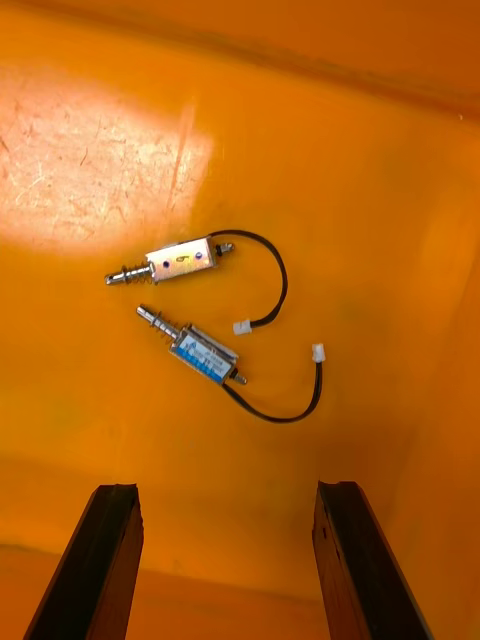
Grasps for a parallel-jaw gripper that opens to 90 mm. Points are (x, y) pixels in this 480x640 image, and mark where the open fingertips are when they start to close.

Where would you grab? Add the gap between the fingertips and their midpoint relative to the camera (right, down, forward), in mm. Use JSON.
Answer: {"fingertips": [[173, 372], [216, 315]], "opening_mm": 36, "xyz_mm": [-18, 17, 194]}

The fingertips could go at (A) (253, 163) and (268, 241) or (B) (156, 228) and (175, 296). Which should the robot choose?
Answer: B

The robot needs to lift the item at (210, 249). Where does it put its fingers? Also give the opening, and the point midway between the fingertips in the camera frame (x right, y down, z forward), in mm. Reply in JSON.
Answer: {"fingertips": [[174, 220], [193, 295]], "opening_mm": 36, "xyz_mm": [-22, -25, 187]}

